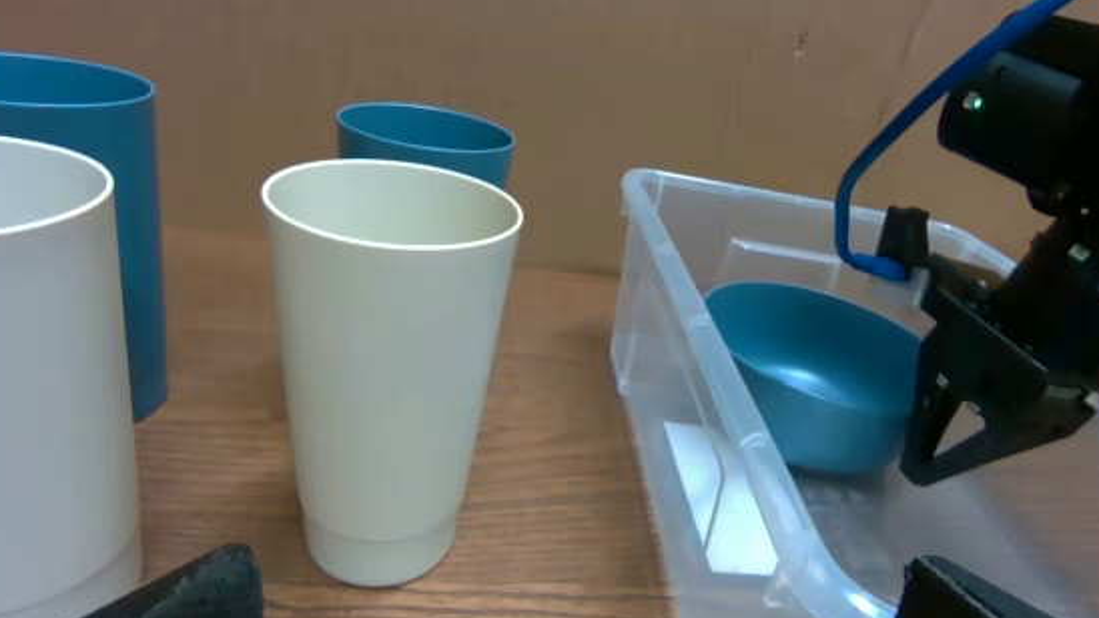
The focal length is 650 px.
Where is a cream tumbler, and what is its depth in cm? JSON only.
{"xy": [408, 346], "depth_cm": 21.7}
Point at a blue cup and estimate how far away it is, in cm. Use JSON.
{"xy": [474, 155], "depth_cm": 30.6}
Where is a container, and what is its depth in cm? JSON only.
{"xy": [1085, 522], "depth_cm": 35.9}
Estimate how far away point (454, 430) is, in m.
0.254
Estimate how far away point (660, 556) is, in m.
0.333
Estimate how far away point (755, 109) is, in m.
0.570
